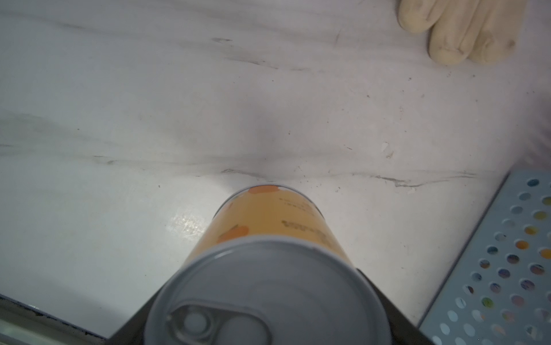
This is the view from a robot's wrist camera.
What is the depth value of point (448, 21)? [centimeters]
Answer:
It's roughly 17.8 cm from the lens.
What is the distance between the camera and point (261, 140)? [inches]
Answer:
Somewhere near 7.1 in.
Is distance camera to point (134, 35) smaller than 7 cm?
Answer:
No.
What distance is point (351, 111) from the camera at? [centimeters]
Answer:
It's about 18.8 cm away.
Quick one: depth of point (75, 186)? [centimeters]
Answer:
Close to 16.8 cm.
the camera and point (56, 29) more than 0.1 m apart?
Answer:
Yes.
